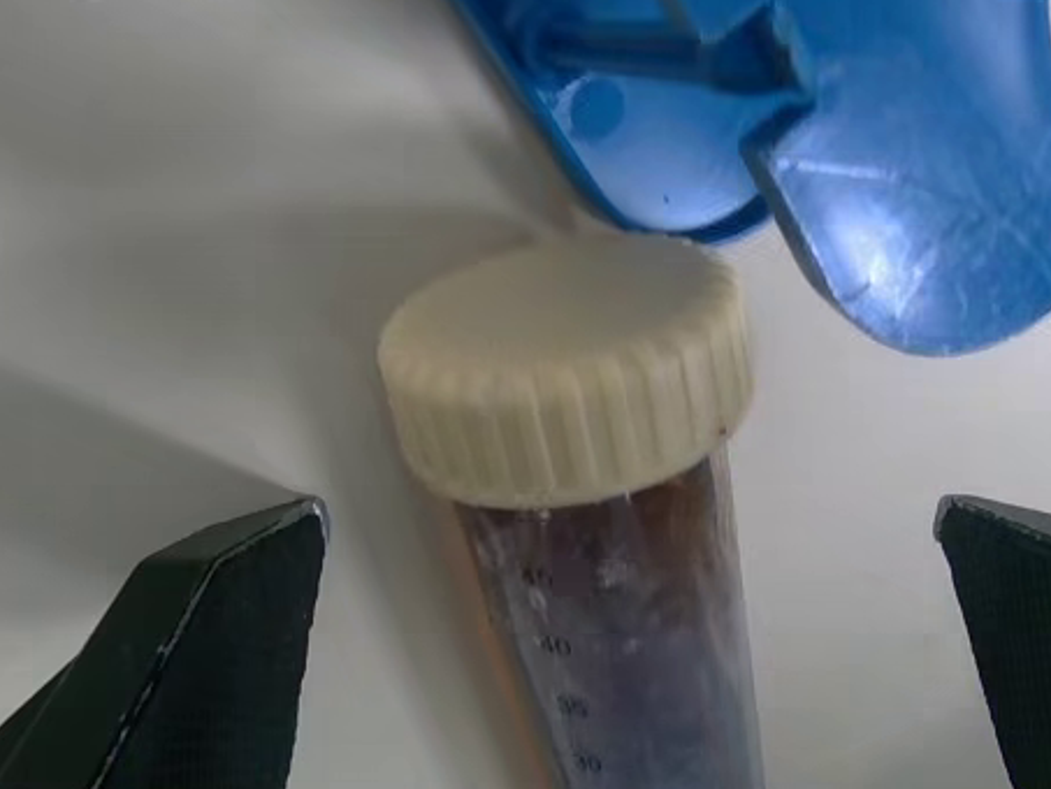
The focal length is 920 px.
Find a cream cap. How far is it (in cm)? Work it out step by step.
Location: (571, 365)
Edges: (392, 420), (746, 322)
Apparent size = sqrt((746 - 392)**2 + (420 - 322)**2) = 367 px
Actual size ~ 3.5 cm
Distance = focal length * actual size / apparent size = 920 * 3.5 / 367 = 8.8 cm
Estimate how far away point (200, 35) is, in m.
0.085
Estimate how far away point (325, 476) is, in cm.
10.6
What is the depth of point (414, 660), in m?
0.121
